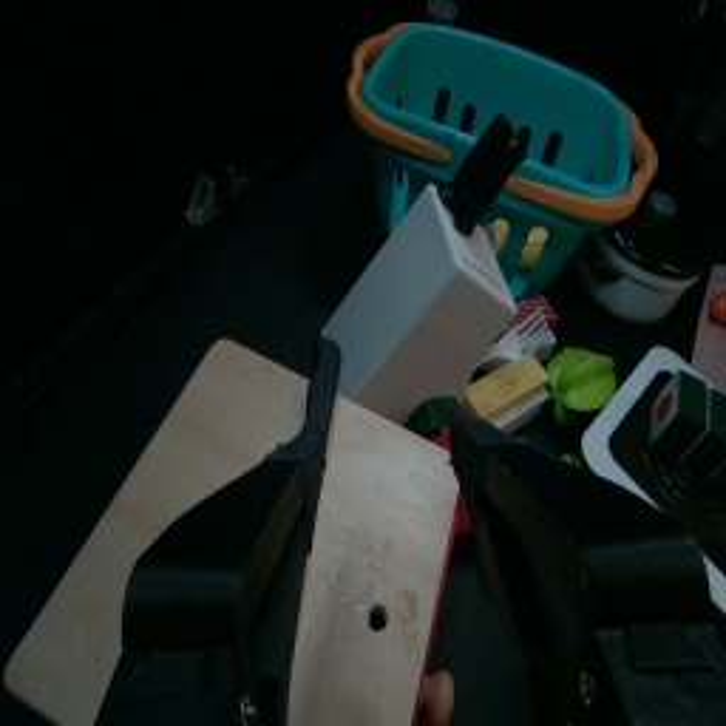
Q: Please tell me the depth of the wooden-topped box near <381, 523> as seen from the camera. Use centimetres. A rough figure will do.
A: 21 centimetres
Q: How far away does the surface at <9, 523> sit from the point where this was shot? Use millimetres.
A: 315 millimetres
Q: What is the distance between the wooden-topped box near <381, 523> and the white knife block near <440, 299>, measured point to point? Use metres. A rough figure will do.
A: 0.12 metres
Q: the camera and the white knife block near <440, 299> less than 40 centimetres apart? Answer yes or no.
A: yes
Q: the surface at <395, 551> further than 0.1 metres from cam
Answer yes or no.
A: yes
